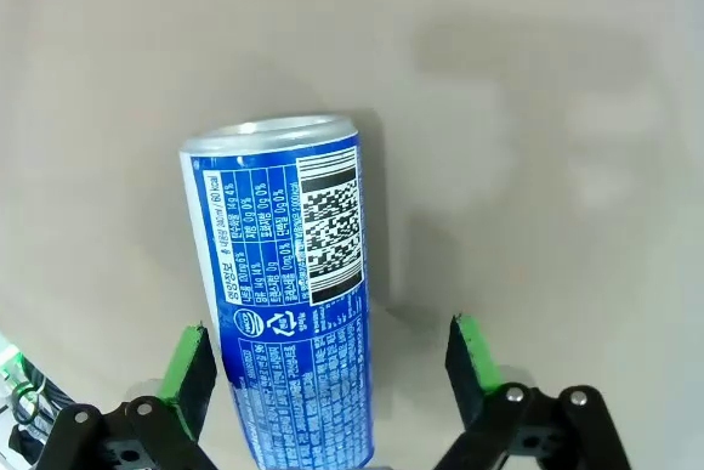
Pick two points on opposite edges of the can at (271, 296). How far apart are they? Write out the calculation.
Actual size ≈ 5.0 cm
Opposite edges: (208, 301), (367, 290)
Apparent size = √((367 − 208)² + (301 − 290)²) = 159 px
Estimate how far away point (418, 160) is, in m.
0.15
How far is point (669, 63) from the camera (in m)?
0.11
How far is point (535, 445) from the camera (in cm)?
9.0
